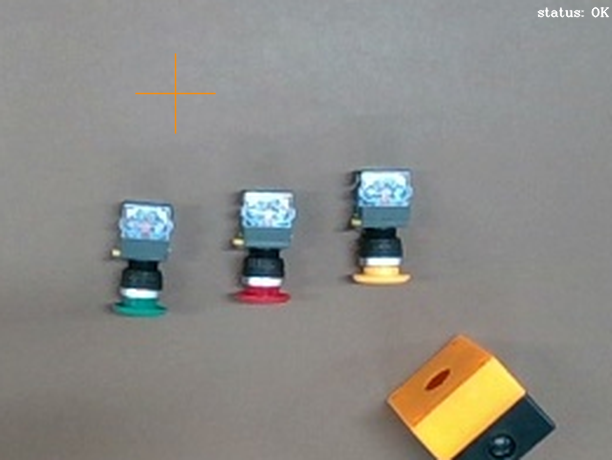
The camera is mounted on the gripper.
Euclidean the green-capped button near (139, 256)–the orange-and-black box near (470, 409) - 24 centimetres.
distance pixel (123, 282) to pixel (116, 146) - 10 centimetres.
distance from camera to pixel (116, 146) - 63 centimetres.
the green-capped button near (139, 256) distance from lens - 61 centimetres.
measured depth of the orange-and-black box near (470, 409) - 60 centimetres.
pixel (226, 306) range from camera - 65 centimetres.
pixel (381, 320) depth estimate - 66 centimetres.
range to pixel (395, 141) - 65 centimetres.
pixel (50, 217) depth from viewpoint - 62 centimetres.
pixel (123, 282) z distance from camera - 61 centimetres.
